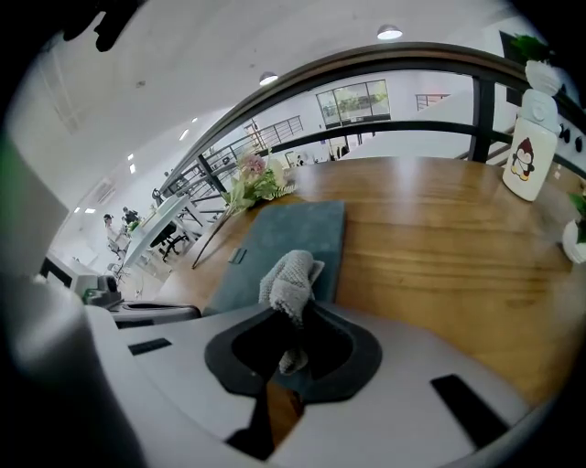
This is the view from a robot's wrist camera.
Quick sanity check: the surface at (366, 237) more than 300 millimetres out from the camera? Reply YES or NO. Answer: NO.
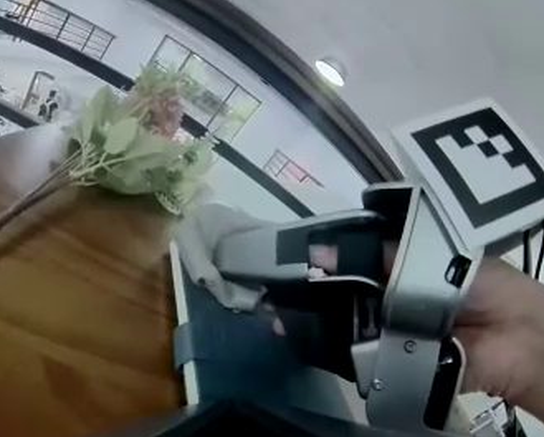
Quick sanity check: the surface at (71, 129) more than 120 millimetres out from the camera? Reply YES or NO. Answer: YES.
